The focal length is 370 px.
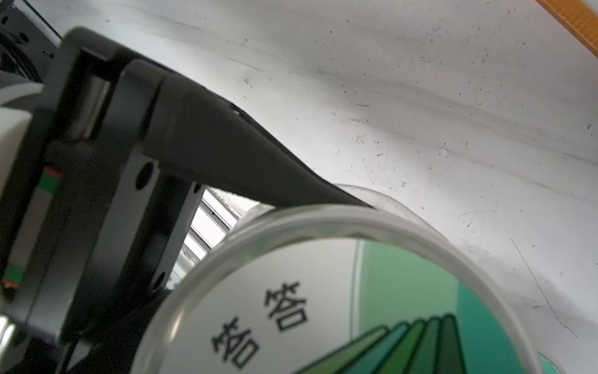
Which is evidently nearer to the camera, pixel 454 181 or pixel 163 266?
pixel 163 266

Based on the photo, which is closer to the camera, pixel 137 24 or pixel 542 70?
pixel 542 70

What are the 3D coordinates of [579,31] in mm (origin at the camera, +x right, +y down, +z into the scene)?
(245, -126, 288)

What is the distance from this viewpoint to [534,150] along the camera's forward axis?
1.036 feet

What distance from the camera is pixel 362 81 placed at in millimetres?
358

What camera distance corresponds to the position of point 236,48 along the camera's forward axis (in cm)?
39.4

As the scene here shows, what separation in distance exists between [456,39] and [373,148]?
0.126 m

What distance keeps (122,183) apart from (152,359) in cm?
4.4

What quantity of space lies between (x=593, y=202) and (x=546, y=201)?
0.039m

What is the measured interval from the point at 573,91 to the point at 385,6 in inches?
7.52

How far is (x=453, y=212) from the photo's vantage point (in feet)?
1.109

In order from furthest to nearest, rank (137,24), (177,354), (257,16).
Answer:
1. (137,24)
2. (257,16)
3. (177,354)

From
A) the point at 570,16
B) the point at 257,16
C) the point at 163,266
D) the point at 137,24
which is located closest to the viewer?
the point at 163,266

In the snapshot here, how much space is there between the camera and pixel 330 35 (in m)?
0.365

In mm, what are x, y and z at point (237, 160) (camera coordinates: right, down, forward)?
(-15, -6, 94)

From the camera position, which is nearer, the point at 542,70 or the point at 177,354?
the point at 177,354

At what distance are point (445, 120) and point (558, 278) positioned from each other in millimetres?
169

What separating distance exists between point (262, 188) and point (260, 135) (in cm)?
1.3

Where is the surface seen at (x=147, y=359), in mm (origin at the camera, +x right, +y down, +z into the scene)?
(-27, 29, 71)

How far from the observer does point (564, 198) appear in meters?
0.310

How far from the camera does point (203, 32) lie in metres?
0.404

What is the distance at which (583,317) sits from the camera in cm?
31.0

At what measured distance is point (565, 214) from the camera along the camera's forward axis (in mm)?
311
